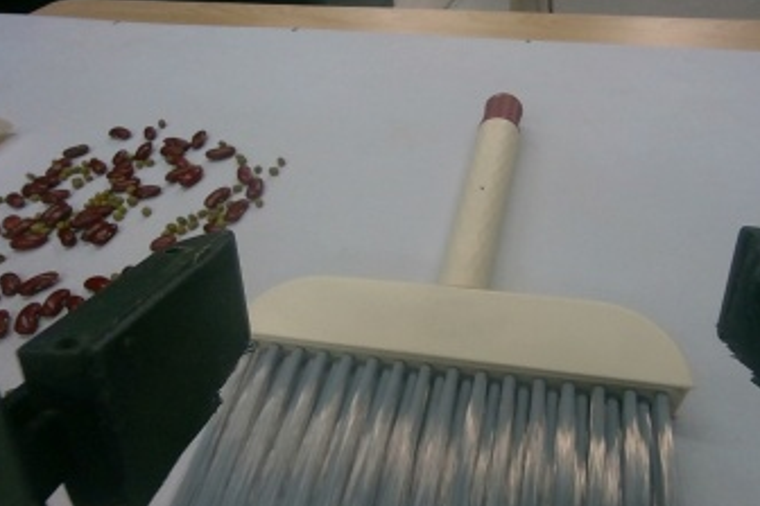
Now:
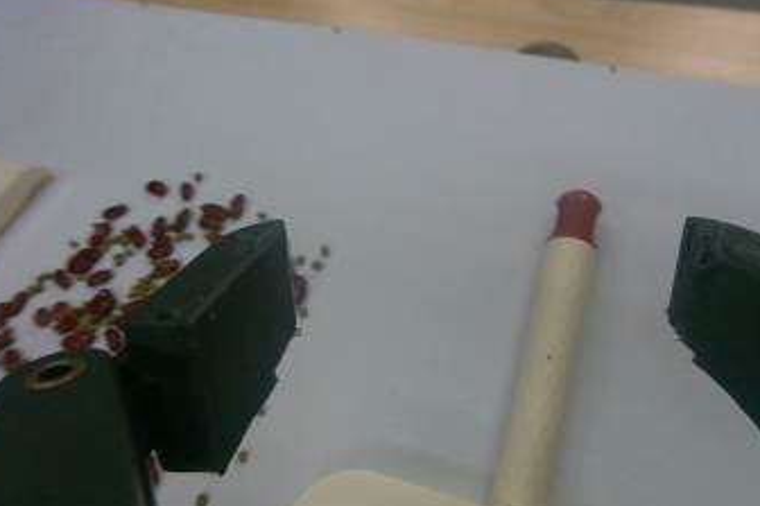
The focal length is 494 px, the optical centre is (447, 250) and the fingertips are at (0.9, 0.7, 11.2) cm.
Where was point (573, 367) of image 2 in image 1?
[505, 198]
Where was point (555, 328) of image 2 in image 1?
[485, 170]
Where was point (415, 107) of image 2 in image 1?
[362, 71]
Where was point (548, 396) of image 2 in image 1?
[482, 212]
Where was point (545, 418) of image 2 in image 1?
[481, 227]
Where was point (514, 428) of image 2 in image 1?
[454, 239]
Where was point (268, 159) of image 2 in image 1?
[228, 109]
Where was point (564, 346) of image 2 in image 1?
[495, 182]
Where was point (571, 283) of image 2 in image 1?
[498, 144]
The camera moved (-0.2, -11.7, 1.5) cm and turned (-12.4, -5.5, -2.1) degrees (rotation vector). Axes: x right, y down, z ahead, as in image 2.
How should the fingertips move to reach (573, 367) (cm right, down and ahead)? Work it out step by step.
In image 1: (505, 198)
Lens distortion: small
Without the rotation = (505, 198) rotated by (12.4, 5.5, 2.1) degrees = (562, 87)
Disparity in y = 87 - 367 = -280 px
Pixels from centre = 87 - 250 = -163 px
Depth = (focal length × move down - pixels from centre × move ahead) / disparity = (494 × (-11.7) - (-163) × 1.5) / (-280) = (-5779.8 - (-244.5)) / (-280) = -5535.3 / (-280) = 19.8 cm
Right of the camera = (x - centre x) × depth / focal length = (573 - 447) × 19.8 / 494 = 5.1 cm
Down from the camera = (y - centre y) × depth / focal length = (367 - 250) × 19.8 / 494 = 4.7 cm
Offset = (right, down, depth) - fingertips = (5.1, 4.7, 19.8) - (0.9, 0.7, 11.2) = (4.2, 4.0, 8.6) cm
Would closing now pinch that exact spot? no
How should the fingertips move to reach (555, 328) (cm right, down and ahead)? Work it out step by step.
In image 1: (485, 170)
Lens distortion: small
Without the rotation = (485, 170) rotated by (12.4, 5.5, 2.1) degrees = (542, 55)
Disparity in y = 55 - 328 = -273 px
Pixels from centre = 55 - 250 = -195 px
Depth = (focal length × move down - pixels from centre × move ahead) / disparity = (494 × (-11.7) - (-195) × 1.5) / (-273) = (-5779.8 - (-292.5)) / (-273) = -5487.3 / (-273) = 20.1 cm
Right of the camera = (x - centre x) × depth / focal length = (555 - 447) × 20.1 / 494 = 4.4 cm
Down from the camera = (y - centre y) × depth / focal length = (328 - 250) × 20.1 / 494 = 3.2 cm
Offset = (right, down, depth) - fingertips = (4.4, 3.2, 20.1) - (0.9, 0.7, 11.2) = (3.5, 2.5, 8.9) cm
Would closing now pinch that exact spot? no
